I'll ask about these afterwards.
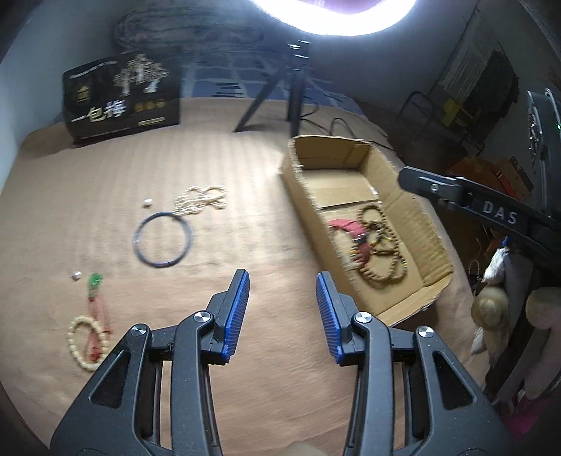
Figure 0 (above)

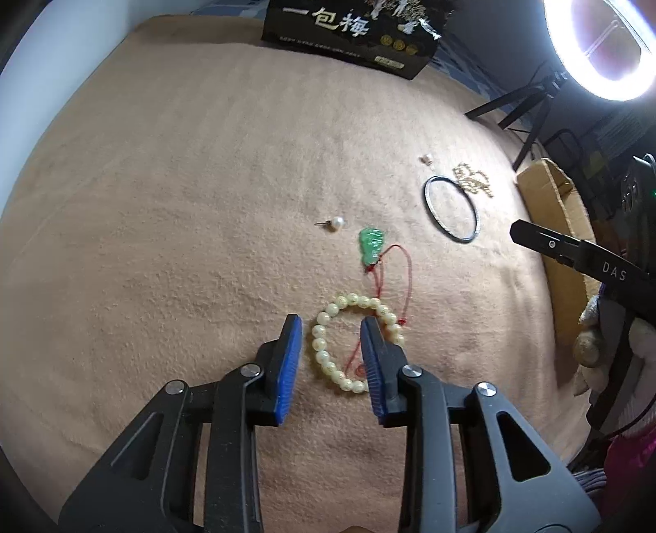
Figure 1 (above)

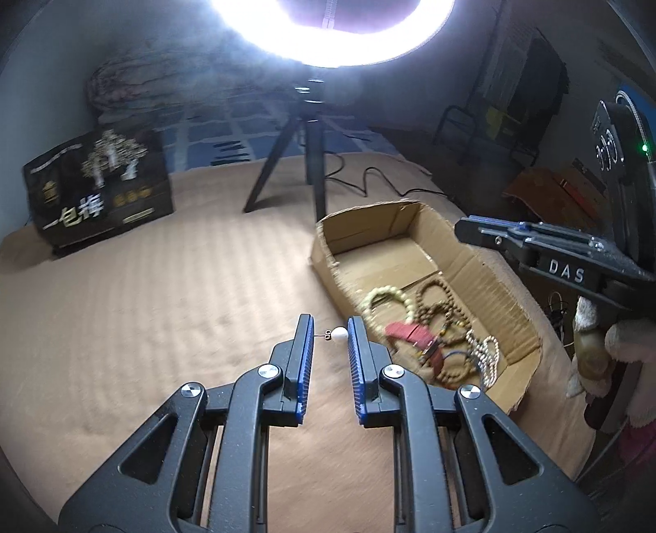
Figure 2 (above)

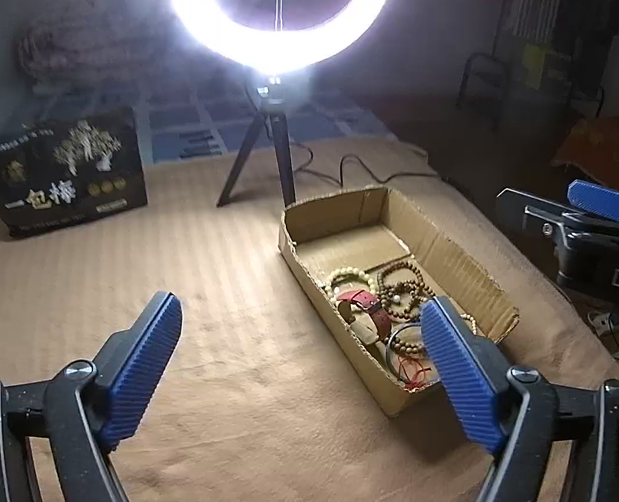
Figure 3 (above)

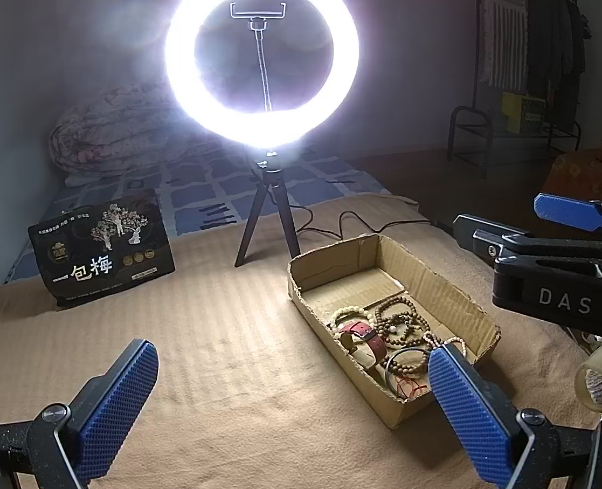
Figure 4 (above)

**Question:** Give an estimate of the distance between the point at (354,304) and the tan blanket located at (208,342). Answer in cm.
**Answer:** 20.9

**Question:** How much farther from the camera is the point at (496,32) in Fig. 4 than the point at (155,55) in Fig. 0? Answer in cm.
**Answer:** 117.3

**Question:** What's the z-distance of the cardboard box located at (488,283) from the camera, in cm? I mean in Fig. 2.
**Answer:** 26.4

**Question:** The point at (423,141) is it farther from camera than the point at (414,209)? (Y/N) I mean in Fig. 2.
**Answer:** Y.

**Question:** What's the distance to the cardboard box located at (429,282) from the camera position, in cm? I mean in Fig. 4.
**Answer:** 44.0

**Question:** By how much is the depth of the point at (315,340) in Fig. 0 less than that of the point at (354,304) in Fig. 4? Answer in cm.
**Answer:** 26.0

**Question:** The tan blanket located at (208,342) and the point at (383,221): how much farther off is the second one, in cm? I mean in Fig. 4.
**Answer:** 25.1

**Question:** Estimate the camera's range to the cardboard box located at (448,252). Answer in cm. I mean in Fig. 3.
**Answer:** 41.6

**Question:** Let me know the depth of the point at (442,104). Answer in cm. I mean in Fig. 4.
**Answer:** 191.0

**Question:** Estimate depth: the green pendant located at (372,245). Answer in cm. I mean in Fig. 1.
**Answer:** 17.4

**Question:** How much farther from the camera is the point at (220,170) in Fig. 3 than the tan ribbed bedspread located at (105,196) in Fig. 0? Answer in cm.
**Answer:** 35.8

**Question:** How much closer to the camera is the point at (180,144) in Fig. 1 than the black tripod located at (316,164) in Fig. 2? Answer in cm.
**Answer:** 13.4

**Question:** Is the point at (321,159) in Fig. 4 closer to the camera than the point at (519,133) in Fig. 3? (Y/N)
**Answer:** Y.

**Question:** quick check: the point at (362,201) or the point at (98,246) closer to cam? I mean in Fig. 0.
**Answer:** point at (98,246)

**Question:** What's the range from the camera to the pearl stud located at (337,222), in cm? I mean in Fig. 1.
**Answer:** 16.8

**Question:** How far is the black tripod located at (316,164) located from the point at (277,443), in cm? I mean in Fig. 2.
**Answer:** 29.6

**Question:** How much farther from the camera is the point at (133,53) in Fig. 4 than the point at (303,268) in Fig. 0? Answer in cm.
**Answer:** 88.6

